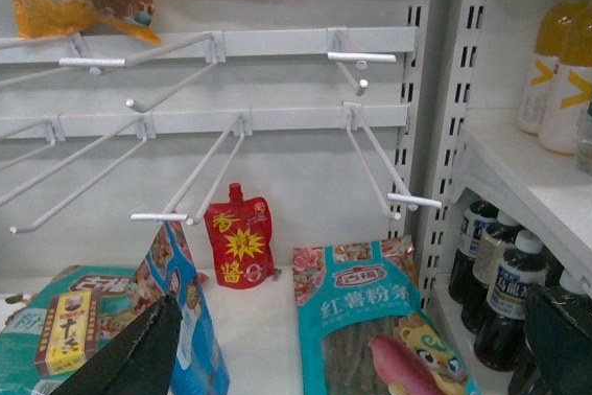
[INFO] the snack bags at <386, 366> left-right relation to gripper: right
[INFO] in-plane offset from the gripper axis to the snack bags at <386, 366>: 8cm to the right / 31cm down
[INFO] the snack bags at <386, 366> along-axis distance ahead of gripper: 24cm
